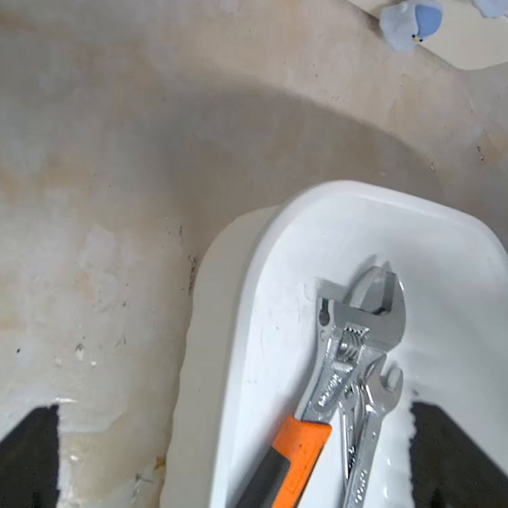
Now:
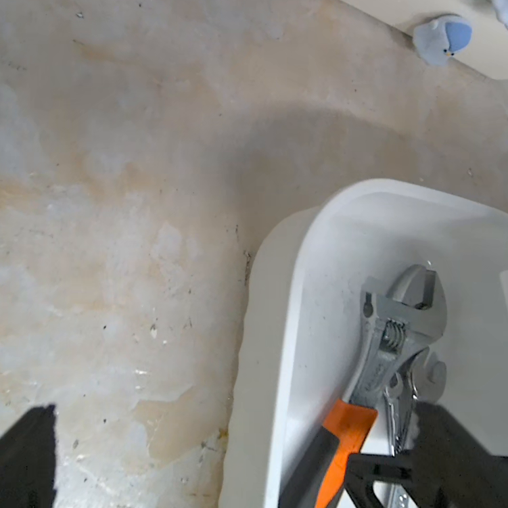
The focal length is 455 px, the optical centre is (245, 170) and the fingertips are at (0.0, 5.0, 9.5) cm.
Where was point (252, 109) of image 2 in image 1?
[201, 93]
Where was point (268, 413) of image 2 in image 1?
[213, 436]
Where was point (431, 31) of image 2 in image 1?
[399, 14]
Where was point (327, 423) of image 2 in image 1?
[277, 443]
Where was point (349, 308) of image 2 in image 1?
[304, 315]
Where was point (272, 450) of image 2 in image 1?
[216, 476]
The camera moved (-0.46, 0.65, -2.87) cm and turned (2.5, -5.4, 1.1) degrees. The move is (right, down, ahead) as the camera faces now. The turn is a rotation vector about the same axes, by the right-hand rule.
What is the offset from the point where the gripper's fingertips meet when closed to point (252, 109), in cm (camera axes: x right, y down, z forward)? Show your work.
In image 1: (201, 93)
Lens distortion: small
Corrected for the turn = (201, 93) rotated by (-2.5, 5.4, -1.1) degrees = (243, 114)
Disparity in x = 243 - 252 = -9 px, too small to triangulate
Depth ≈ 24.7 cm
Right of the camera ≈ 0.4 cm
Down from the camera ≈ -3.1 cm
Offset = (right, down, depth) - fingertips = (0.4, -3.1, 24.7) - (0.0, 5.0, 9.5) = (0.4, -8.1, 15.2) cm
Between the fingers? no
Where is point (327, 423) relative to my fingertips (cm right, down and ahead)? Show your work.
In image 1: (277, 443)
Lens distortion: small
Corrected for the turn = (277, 443) rotated by (-2.5, 5.4, -1.1) degrees = (328, 473)
Disparity in y = 473 - 423 = 50 px
Pixels from centre = 473 - 170 = 303 px
Depth = (focal length · move down - pixels from centre · move ahead) / disparity = (455 · 0.65 - 303 · (-2.87)) / 50 = (295.75 - (-869.61)) / 50 = 1165.36 / 50 = 23.3 cm
Right of the camera ≈ 4.2 cm
Down from the camera ≈ 12.1 cm
Offset = (right, down, depth) - fingertips = (4.2, 12.1, 23.3) - (0.0, 5.0, 9.5) = (4.2, 7.1, 13.8) cm
Between the fingers? no
